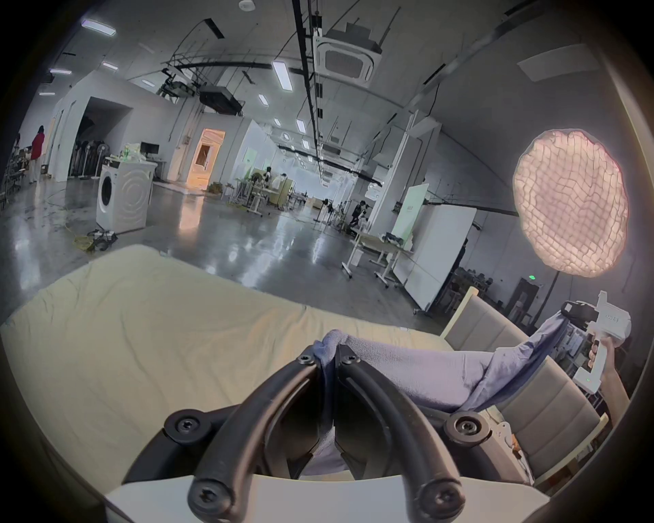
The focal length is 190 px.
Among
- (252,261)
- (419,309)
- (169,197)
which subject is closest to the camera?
(252,261)

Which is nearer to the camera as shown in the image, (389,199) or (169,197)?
(169,197)

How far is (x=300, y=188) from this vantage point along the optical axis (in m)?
6.504

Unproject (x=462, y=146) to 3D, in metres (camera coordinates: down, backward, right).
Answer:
(-4.159, -5.010, 4.831)

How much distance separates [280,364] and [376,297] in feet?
7.842

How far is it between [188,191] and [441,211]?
6598mm

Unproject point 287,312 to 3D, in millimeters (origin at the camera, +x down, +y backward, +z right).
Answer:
(221, -825, -173)

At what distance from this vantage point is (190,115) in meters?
4.218

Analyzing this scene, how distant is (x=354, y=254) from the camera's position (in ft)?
12.618

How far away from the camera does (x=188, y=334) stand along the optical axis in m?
0.476

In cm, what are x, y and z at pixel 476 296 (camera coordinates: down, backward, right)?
(20.9, -95.2, 91.4)

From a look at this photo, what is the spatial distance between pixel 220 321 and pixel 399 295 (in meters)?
3.101

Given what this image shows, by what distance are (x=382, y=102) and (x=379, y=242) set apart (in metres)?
5.059

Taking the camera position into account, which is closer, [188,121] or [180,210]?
[180,210]

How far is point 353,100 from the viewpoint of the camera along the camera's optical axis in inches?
198.44

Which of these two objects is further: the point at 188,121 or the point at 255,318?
the point at 188,121

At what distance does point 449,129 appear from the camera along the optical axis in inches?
176.80

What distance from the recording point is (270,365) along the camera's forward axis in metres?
0.519

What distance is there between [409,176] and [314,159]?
130.68 inches

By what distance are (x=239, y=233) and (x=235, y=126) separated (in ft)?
15.300

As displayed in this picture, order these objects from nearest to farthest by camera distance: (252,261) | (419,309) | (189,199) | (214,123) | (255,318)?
(255,318) < (252,261) < (419,309) < (189,199) < (214,123)

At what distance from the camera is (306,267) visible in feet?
9.398

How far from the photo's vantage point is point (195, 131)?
15.670 feet
